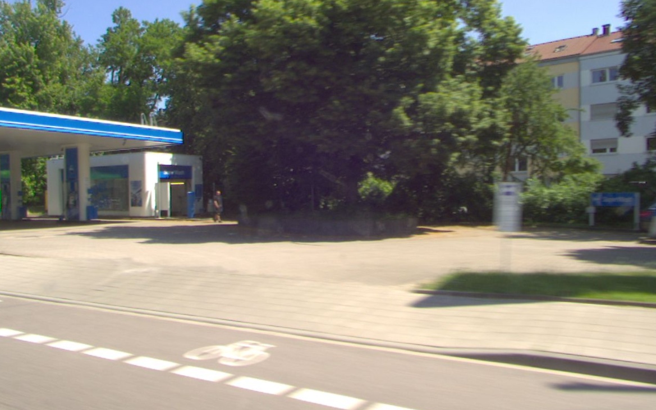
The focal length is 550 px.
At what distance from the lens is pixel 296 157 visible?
87.3 feet

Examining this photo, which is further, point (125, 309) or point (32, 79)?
point (32, 79)

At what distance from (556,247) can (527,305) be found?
9961mm

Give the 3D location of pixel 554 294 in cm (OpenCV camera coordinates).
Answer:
(311, 119, 760)

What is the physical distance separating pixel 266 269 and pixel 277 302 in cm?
313

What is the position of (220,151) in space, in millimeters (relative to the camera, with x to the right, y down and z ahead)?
(-8017, -3851, 41213)

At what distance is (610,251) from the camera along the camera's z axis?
15.2 metres

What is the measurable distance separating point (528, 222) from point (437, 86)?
1096 cm

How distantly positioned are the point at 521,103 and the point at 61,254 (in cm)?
2559

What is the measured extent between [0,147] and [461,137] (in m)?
30.7

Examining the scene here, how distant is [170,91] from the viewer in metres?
49.4

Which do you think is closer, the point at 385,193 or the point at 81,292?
the point at 81,292

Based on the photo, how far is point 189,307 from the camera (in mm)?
8210

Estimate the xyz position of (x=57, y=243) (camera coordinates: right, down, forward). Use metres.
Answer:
(-9.28, 1.25, 18.84)

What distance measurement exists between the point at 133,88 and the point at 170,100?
3.64m

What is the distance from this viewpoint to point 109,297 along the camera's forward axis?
9.16 metres

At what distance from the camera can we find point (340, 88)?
68.8ft

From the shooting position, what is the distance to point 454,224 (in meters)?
30.8

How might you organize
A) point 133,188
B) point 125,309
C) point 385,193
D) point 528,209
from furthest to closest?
1. point 133,188
2. point 385,193
3. point 528,209
4. point 125,309

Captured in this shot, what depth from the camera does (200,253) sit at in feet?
49.5

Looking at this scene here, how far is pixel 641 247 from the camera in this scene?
1630 cm

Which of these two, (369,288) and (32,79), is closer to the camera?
(369,288)

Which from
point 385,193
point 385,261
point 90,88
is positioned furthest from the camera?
point 90,88
